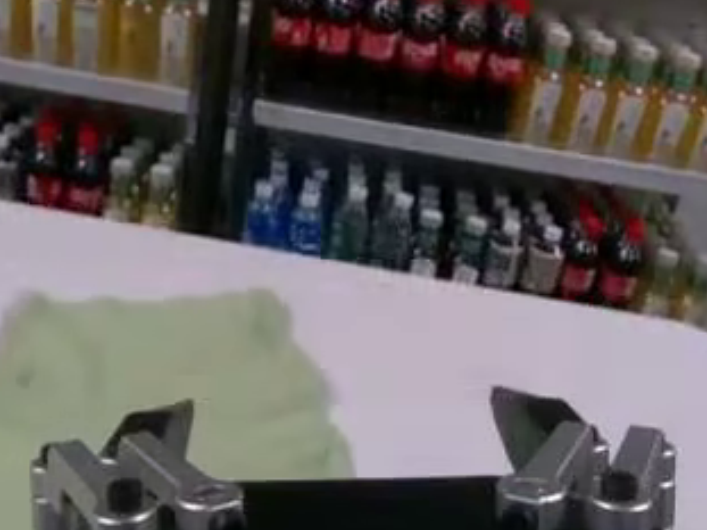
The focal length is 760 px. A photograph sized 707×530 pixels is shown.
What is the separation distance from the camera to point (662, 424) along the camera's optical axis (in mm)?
479

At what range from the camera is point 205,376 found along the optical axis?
1.431 ft

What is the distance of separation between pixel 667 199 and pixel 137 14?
1.105 metres

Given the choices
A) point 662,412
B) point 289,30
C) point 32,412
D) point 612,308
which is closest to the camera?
point 32,412

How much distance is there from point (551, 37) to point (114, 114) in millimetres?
814

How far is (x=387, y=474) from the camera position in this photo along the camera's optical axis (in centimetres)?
39.2

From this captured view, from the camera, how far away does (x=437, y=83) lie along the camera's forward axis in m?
1.263

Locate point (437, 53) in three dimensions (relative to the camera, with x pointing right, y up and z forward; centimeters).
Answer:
(13.8, 34.9, 124.4)

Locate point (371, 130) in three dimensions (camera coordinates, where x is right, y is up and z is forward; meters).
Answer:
(0.029, 0.223, 1.254)

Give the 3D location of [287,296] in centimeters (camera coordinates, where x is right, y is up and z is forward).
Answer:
(-4.7, -2.2, 53.6)

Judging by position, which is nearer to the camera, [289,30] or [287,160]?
[289,30]

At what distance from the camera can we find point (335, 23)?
4.012ft

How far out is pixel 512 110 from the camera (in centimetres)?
129.2

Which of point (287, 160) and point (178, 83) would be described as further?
point (287, 160)

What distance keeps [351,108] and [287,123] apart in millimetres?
112

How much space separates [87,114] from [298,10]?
0.474m

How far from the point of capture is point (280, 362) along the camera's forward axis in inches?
18.15

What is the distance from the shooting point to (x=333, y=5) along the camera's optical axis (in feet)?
3.987

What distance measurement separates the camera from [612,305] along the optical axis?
4.560 feet

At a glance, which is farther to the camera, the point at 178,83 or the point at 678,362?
the point at 178,83

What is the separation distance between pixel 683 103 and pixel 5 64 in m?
1.120

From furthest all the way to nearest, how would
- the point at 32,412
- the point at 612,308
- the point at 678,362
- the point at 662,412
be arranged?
the point at 612,308
the point at 678,362
the point at 662,412
the point at 32,412

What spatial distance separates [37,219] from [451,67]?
83.7 centimetres
